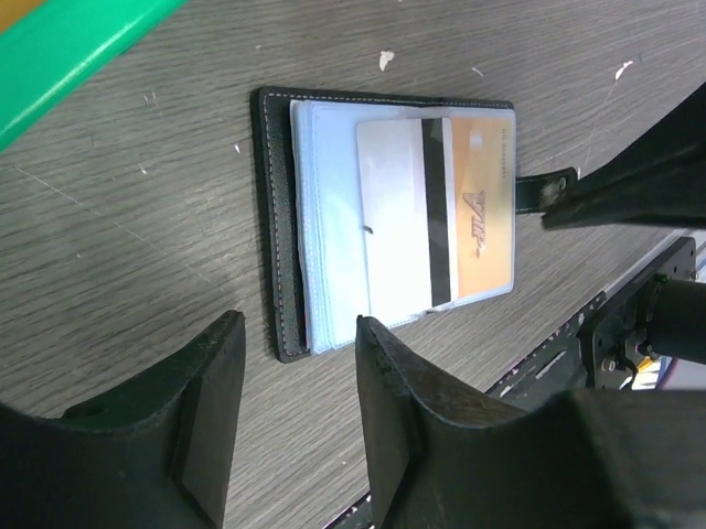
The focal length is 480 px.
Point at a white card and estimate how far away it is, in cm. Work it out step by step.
Position in the image: (396, 215)
Edge pixels: (434, 119), (442, 307)
Span in pixels = √((442 - 434)² + (307 - 119)²) = 188 px
True span ≈ 8.6 cm
Distance from the camera = focal length · true span / span in pixels = 480 · 8.6 / 188 = 22.0 cm
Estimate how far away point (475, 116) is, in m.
0.226
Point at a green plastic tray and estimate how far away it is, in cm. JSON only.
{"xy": [6, 89], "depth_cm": 6.8}
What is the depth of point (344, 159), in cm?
18.6
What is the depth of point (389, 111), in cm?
19.8
